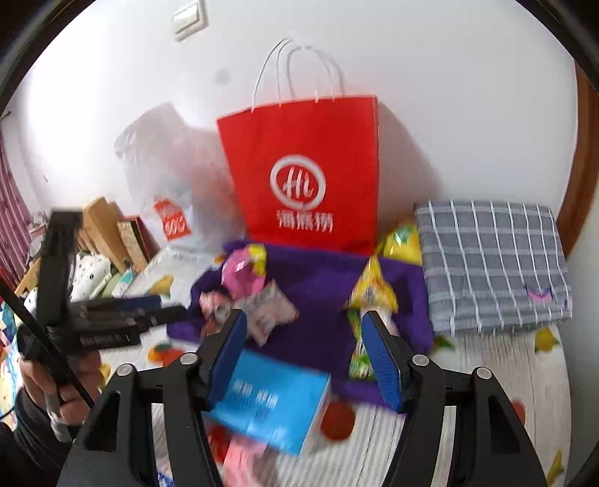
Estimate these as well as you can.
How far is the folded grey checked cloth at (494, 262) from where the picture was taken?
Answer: It's roughly 0.284 meters from the lens.
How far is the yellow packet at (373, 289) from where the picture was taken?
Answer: It's roughly 0.275 meters from the lens.
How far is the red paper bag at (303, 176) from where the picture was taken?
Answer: It's roughly 0.311 meters from the lens.
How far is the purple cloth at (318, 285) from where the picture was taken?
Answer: It's roughly 0.368 meters from the lens.
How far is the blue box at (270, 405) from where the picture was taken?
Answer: It's roughly 0.181 meters from the lens.
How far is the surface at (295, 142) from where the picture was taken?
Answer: It's roughly 0.281 meters from the lens.
